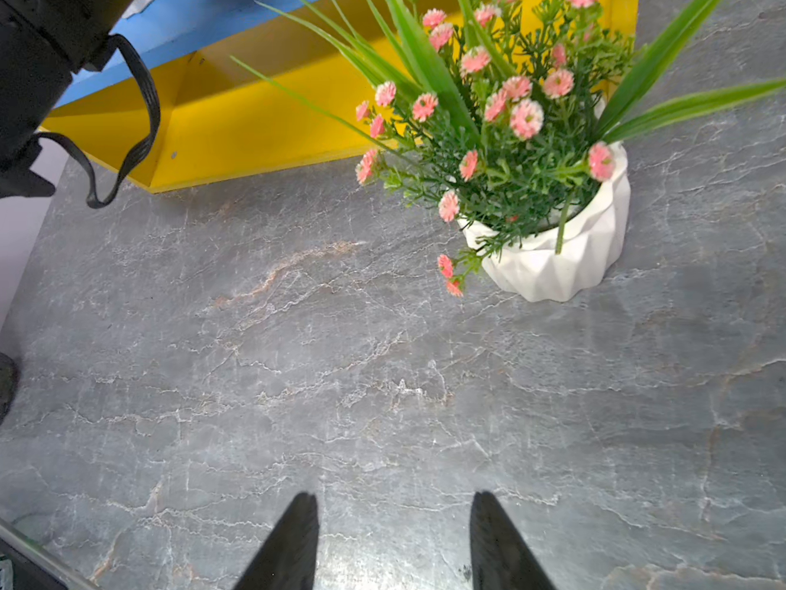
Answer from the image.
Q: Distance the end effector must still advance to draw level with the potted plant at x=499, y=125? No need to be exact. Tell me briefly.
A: Close to 8 centimeters.
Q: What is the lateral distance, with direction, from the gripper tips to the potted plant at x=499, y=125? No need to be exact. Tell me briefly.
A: 4 centimeters right, more or less.
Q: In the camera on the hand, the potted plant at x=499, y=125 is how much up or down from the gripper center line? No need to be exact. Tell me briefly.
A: Around 7 centimeters up, I think.
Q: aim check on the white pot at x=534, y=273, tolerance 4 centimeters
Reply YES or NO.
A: NO.
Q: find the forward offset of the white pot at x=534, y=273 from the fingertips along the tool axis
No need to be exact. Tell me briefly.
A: Approx. 13 centimeters.
